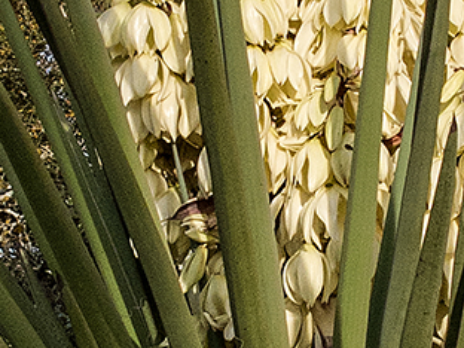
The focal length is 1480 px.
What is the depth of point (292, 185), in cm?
122.2
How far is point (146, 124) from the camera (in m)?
1.26
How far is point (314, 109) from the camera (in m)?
1.24
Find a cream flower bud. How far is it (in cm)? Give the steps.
Pixel: (305, 275)
Opposite edges: (299, 304), (308, 246)
Size in pixels = √((308 - 299)² + (304 - 246)²) = 59 px
Physical size ≈ 4.8 cm
Distance = focal length × physical size / size in pixels = 1480 × 4.8 / 59 = 120.4 cm
